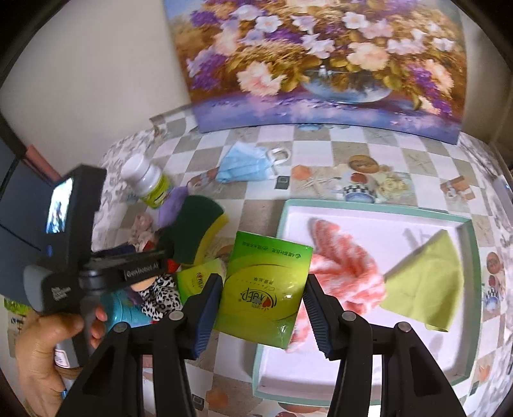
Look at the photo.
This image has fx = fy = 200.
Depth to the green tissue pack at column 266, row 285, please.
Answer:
10 centimetres
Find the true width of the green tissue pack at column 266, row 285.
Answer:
4 centimetres
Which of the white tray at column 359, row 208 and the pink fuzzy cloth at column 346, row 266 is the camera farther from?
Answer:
the white tray
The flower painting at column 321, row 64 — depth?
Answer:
24 centimetres
